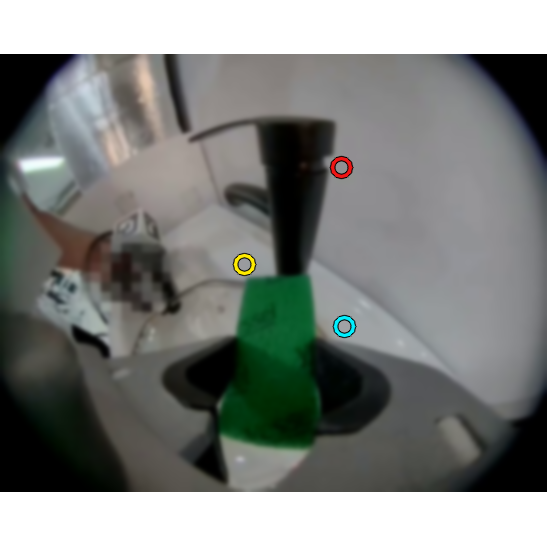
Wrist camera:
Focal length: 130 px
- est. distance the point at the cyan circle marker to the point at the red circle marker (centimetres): 18.7
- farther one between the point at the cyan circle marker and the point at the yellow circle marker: point at the yellow circle marker
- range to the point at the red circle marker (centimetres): 10.4
